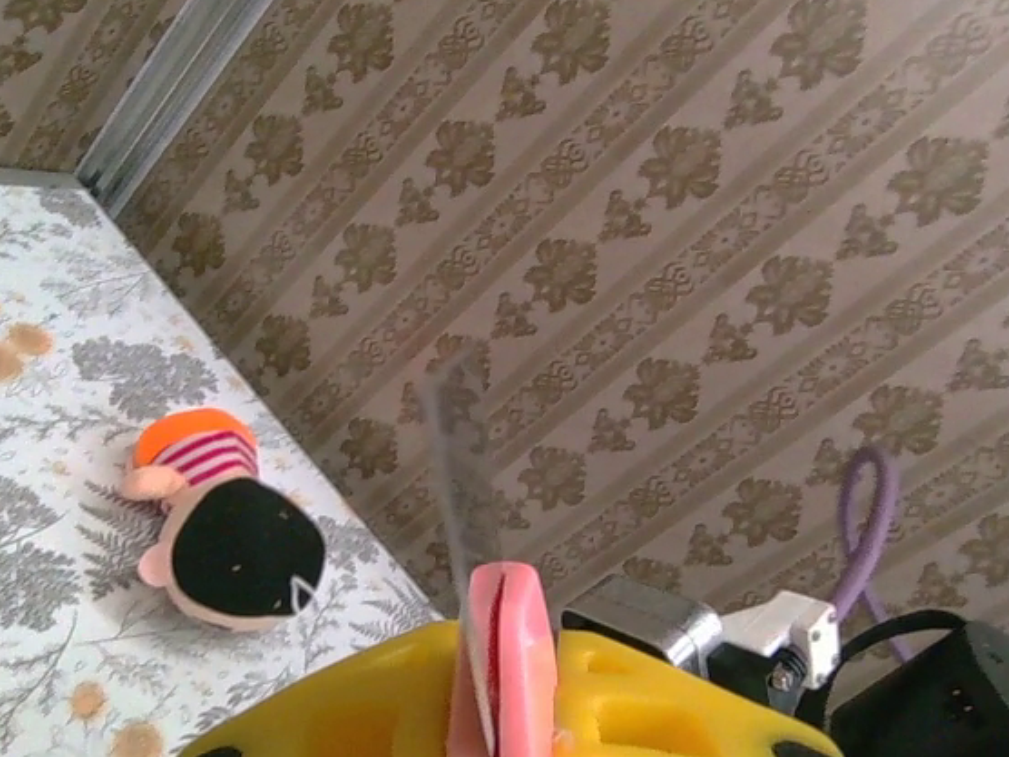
- Would a ruler show the small plush toy as wider than 240 mm? Yes or no?
= No
